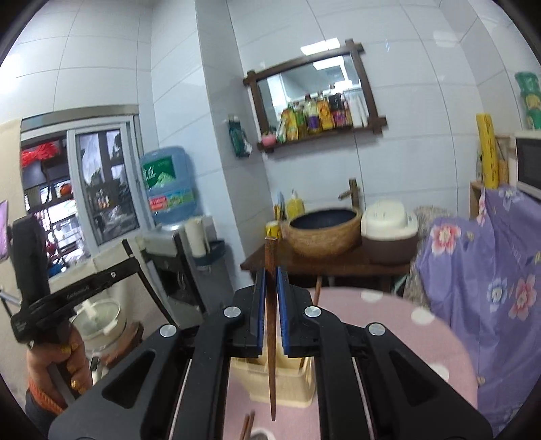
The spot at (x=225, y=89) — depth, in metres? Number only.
1.004
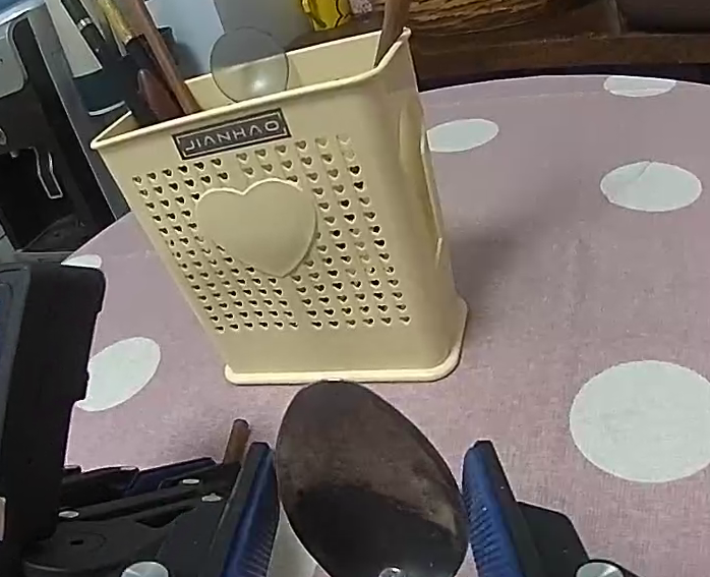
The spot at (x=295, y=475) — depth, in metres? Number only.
0.123
